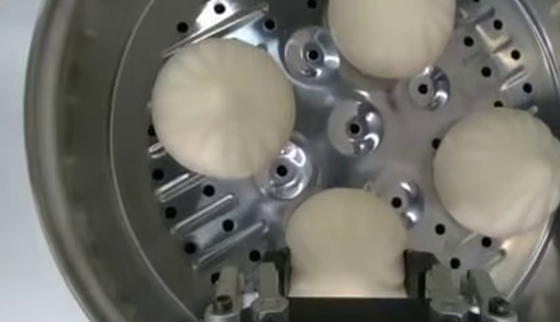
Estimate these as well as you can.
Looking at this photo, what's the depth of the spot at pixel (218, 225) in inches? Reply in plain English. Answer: The estimated depth of the spot at pixel (218, 225) from the camera is 9.7 inches.
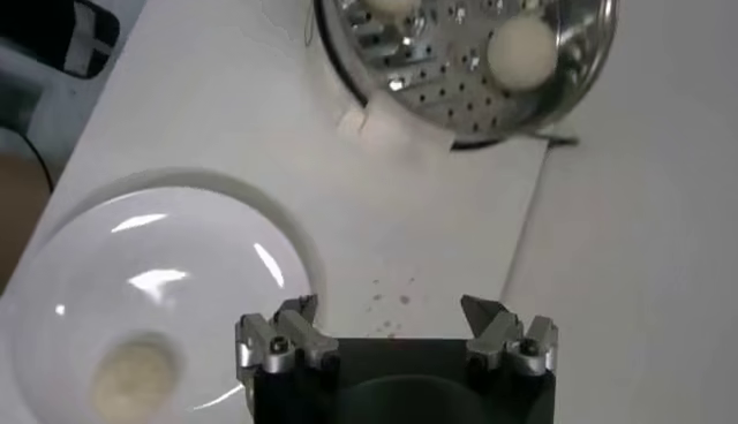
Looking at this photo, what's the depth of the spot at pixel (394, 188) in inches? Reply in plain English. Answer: The estimated depth of the spot at pixel (394, 188) from the camera is 21.3 inches.
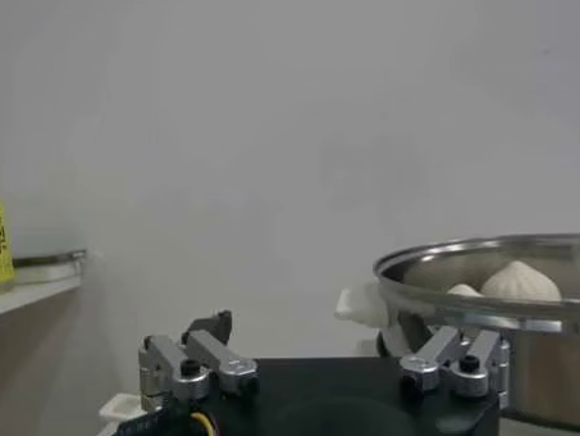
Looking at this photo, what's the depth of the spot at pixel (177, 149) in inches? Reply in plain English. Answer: The estimated depth of the spot at pixel (177, 149) from the camera is 25.4 inches.
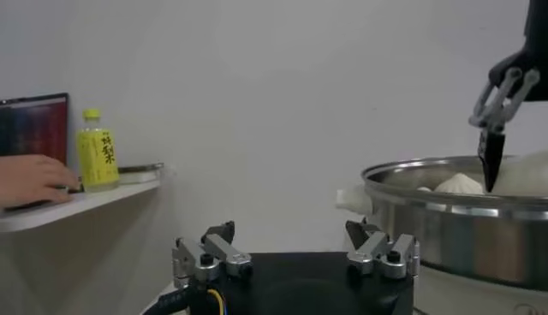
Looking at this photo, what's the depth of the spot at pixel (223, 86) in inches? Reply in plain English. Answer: The estimated depth of the spot at pixel (223, 86) from the camera is 25.2 inches.
